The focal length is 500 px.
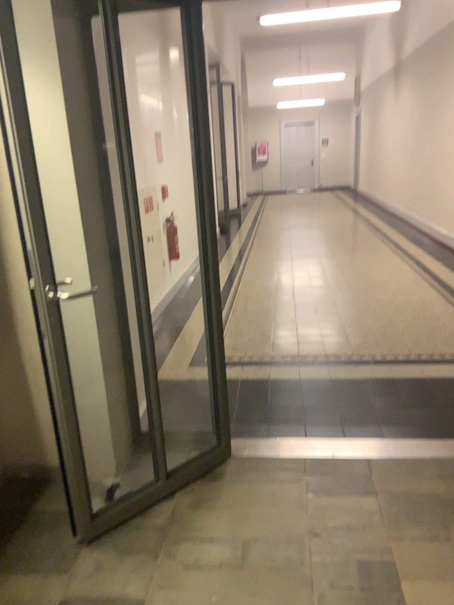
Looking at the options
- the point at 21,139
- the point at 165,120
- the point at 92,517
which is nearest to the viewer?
the point at 21,139

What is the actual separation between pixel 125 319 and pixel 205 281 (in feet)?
1.34

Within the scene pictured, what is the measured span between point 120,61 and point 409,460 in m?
2.22

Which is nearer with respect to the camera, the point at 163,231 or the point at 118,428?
the point at 163,231

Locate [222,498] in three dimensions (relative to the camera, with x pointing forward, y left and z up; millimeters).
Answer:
(2211, 16, -895)

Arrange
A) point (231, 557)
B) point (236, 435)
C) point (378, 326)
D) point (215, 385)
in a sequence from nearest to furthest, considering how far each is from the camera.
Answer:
point (231, 557) < point (215, 385) < point (236, 435) < point (378, 326)

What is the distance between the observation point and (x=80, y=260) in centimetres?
219

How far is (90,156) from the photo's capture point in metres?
2.20

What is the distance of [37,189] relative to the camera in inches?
68.1

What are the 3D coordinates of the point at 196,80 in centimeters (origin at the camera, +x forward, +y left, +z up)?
(203, 12, 87)

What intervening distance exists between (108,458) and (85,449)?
0.12m

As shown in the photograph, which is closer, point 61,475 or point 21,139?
point 21,139

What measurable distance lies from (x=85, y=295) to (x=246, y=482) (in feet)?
3.69

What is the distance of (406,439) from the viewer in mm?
2566

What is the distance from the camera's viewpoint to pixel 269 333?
13.1ft

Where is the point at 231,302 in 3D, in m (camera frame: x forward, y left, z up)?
(4.62, -0.05, -0.06)

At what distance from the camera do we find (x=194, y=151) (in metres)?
2.13

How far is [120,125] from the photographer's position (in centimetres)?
184

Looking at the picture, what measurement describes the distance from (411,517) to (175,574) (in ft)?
3.30

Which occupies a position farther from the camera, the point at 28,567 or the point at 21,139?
the point at 28,567

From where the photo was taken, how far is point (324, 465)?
241 cm

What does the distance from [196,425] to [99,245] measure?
1061mm

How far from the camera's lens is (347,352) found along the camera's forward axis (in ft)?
12.5
